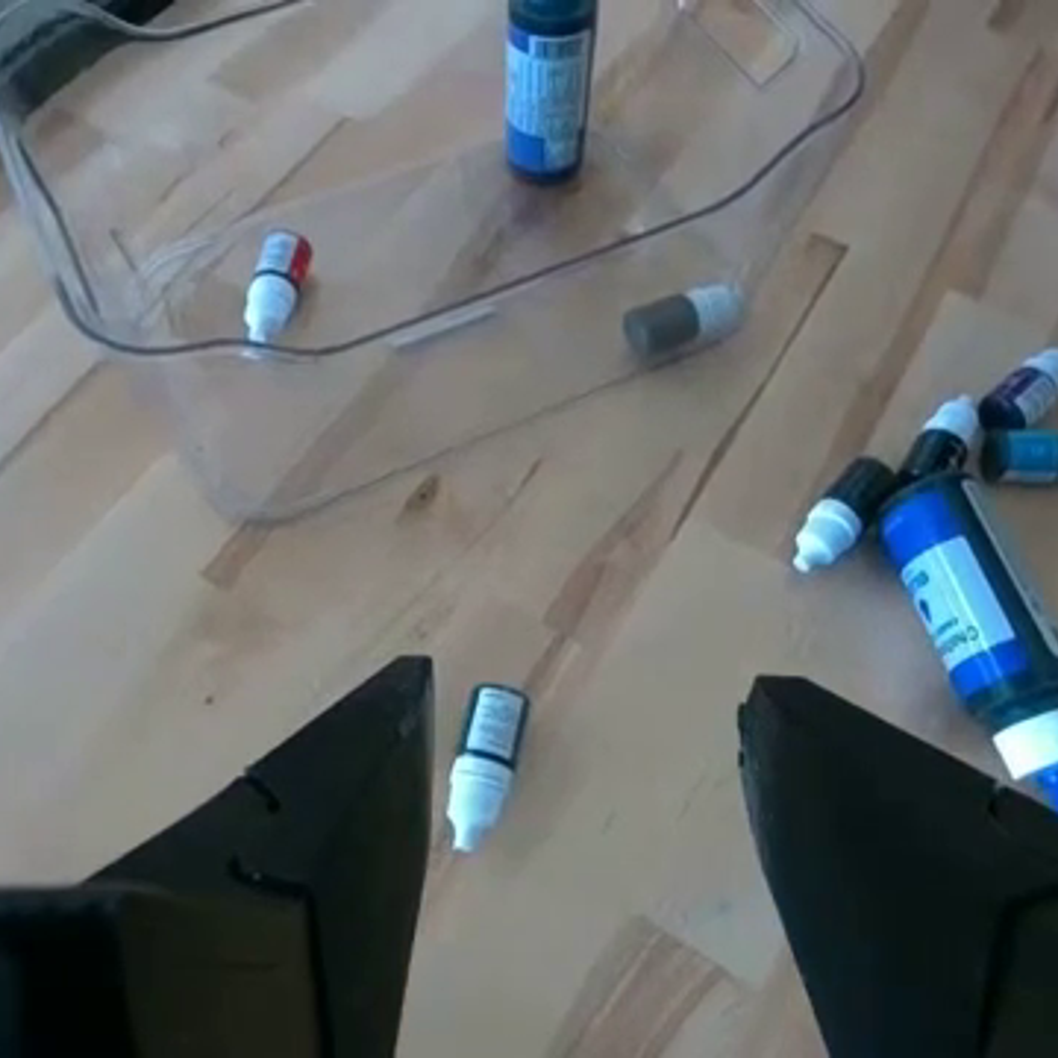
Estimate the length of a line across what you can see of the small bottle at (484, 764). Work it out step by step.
Actual size ~ 4.8 cm
Opposite edges: (463, 849), (504, 686)
Apparent size = sqrt((504 - 463)**2 + (849 - 686)**2) = 168 px
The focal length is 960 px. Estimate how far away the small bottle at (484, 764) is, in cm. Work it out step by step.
Depth = focal length * actual size / apparent size = 960 * 4.8 / 168 = 27.4 cm
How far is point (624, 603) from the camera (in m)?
0.32
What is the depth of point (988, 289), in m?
0.40
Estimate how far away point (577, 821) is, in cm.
28.8
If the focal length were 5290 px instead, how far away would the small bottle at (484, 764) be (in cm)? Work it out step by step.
Depth = focal length * actual size / apparent size = 5290 * 4.8 / 168 = 151.1 cm
